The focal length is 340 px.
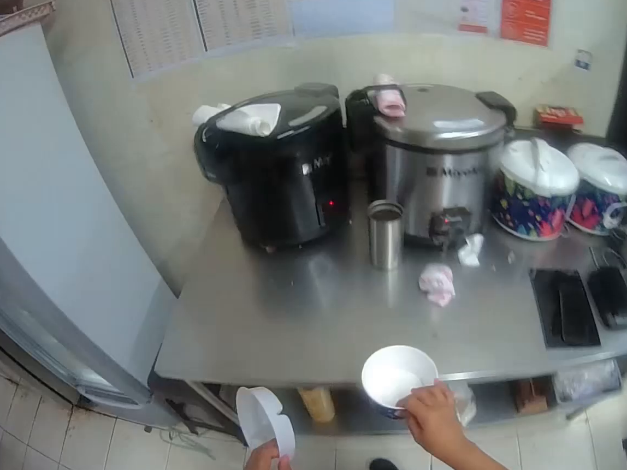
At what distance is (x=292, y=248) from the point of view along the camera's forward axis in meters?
1.05

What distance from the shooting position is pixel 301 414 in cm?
122.3

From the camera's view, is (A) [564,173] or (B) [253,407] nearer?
(B) [253,407]

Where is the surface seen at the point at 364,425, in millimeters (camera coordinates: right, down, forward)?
(186, 731, 1144)

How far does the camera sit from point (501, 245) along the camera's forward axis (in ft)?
2.86

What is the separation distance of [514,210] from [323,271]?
60.8 centimetres

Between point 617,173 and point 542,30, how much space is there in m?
0.52

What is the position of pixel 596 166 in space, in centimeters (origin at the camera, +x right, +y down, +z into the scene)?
(81.1, -23.2, 71.3)

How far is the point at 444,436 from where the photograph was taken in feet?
1.24

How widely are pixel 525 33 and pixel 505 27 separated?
0.08 meters

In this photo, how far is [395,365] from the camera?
0.55 meters

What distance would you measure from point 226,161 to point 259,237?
0.949ft

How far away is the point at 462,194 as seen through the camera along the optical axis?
0.80 m

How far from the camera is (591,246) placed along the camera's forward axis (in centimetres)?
76.9

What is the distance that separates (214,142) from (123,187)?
75.8cm

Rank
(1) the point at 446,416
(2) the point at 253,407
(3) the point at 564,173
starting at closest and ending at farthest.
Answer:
(1) the point at 446,416
(2) the point at 253,407
(3) the point at 564,173

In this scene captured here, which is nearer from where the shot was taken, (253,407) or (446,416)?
(446,416)

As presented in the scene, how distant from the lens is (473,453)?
1.132ft

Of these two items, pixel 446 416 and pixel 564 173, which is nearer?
pixel 446 416

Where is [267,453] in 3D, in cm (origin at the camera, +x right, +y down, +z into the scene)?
(-6.3, 26.8, 35.3)

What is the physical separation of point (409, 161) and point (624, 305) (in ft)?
2.32

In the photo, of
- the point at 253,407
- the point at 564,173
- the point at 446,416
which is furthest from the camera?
the point at 564,173

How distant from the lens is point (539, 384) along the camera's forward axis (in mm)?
869
